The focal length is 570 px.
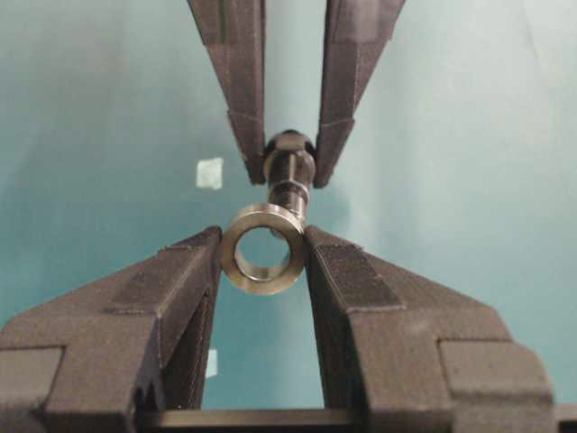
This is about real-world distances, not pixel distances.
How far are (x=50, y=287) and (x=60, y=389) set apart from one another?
18.4 cm

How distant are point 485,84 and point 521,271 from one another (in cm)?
10.7

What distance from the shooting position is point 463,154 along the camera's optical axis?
0.29m

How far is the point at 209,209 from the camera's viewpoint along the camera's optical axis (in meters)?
0.26

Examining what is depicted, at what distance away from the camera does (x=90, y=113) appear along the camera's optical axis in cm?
27.6

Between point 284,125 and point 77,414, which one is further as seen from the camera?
point 284,125

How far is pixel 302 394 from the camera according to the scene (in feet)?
0.75

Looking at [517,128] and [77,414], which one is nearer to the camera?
[77,414]

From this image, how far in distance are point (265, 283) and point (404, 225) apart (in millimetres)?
127

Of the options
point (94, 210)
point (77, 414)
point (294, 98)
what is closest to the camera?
point (77, 414)

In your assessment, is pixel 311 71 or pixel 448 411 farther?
pixel 311 71

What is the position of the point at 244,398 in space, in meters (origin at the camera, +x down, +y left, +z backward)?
(0.073, 0.013, -0.226)

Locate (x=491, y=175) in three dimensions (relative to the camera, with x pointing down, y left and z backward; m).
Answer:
(-0.019, -0.106, -0.285)

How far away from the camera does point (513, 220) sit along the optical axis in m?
0.28

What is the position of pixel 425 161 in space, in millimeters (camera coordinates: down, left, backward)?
(-26, -73, -284)

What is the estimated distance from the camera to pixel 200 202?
0.26m

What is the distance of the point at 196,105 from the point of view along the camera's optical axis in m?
0.28

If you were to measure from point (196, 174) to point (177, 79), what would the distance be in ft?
0.18

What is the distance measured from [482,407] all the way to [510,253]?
220mm

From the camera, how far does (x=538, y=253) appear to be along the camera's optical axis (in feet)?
0.88

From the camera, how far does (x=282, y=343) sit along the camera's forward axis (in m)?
0.24

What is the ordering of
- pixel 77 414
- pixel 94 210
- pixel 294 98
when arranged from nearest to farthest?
pixel 77 414 → pixel 94 210 → pixel 294 98

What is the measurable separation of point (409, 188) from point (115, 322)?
0.714 ft
